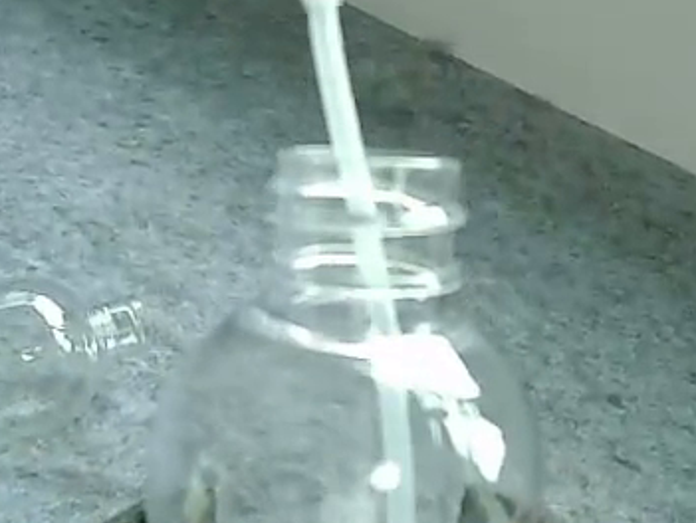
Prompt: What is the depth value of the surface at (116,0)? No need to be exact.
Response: Estimated at 48 cm.

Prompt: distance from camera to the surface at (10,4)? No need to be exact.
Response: That's 45 cm.

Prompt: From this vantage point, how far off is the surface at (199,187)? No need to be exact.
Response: 37 cm.

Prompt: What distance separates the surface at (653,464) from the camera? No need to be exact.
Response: Somewhere near 30 cm.

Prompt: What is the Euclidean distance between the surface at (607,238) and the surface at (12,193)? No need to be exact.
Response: Estimated: 25 cm.

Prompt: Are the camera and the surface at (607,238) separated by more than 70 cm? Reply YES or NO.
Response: NO

